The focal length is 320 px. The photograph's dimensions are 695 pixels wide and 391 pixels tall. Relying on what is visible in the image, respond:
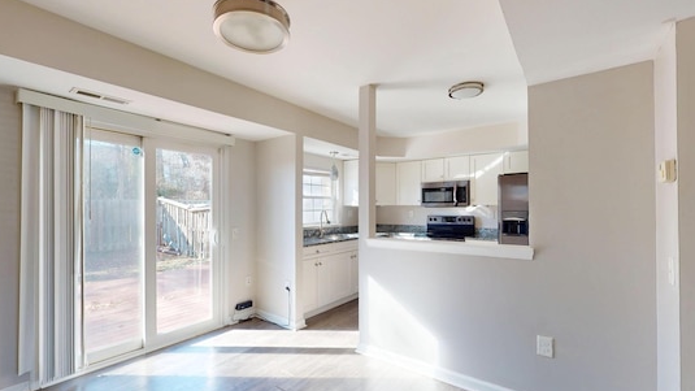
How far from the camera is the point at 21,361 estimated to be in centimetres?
205

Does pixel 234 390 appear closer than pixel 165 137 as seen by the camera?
Yes

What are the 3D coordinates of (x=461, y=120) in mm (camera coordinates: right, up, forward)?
(1450, 958, 4267)

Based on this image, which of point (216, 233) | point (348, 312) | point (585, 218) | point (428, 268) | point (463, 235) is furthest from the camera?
point (463, 235)

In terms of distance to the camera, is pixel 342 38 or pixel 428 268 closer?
pixel 342 38

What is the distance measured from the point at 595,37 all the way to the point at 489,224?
3559 mm

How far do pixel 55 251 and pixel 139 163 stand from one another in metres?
0.99

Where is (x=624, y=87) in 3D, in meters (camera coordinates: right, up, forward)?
(1.62, 0.63, 2.03)

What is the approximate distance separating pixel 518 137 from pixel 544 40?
272cm

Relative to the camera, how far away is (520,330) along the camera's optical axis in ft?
7.31

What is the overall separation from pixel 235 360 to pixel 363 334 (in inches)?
44.9

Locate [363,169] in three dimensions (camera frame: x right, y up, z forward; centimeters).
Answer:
(13, 23, 297)

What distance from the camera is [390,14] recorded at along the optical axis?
1900mm

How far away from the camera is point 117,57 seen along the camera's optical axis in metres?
2.09

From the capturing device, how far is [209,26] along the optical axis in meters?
1.98

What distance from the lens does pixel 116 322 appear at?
106 inches

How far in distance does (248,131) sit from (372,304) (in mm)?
2160

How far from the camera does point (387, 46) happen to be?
2259mm

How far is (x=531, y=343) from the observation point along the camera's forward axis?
2189mm

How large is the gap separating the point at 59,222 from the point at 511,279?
324cm

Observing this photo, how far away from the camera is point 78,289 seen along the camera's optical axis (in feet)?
7.70

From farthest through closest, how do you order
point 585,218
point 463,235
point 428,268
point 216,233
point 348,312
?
point 463,235 → point 348,312 → point 216,233 → point 428,268 → point 585,218

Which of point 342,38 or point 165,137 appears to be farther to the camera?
point 165,137
